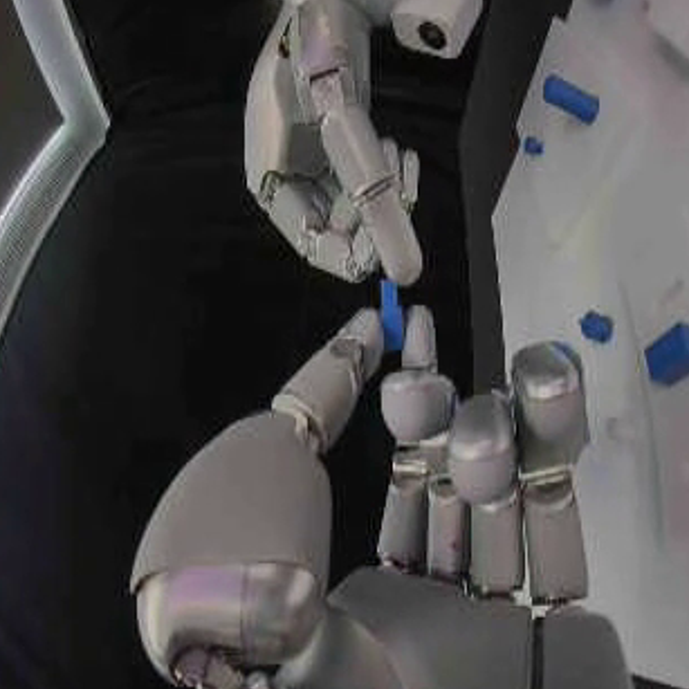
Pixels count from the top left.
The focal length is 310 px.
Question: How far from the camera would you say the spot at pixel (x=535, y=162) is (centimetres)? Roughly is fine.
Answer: 23cm

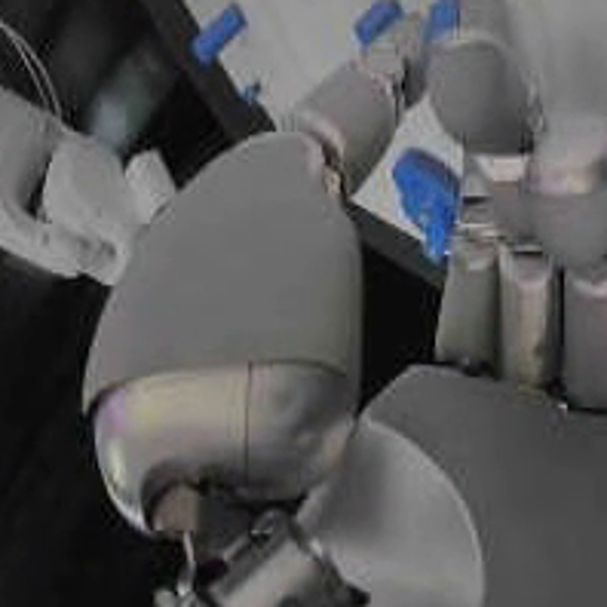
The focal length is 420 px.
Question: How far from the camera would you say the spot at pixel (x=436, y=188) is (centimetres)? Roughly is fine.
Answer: 21cm

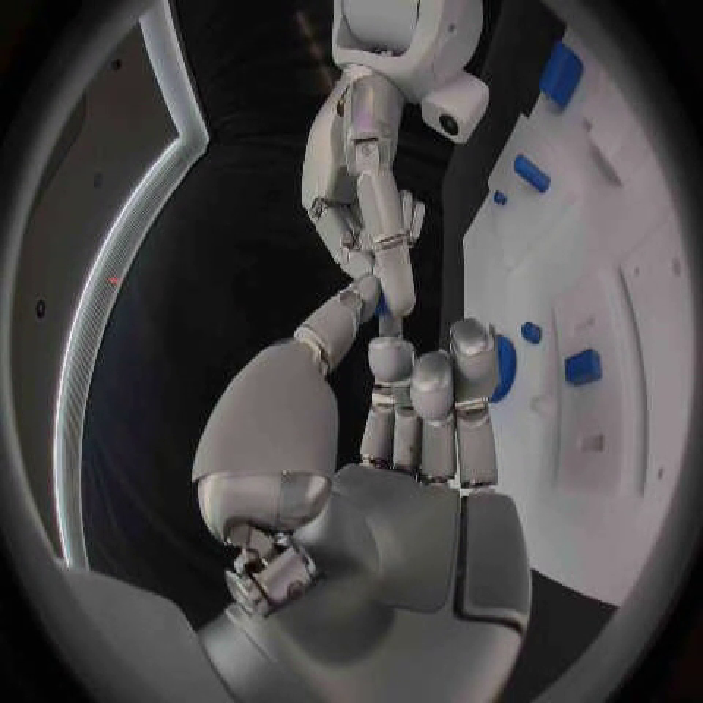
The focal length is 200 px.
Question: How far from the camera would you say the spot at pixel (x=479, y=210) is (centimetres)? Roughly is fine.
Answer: 28cm

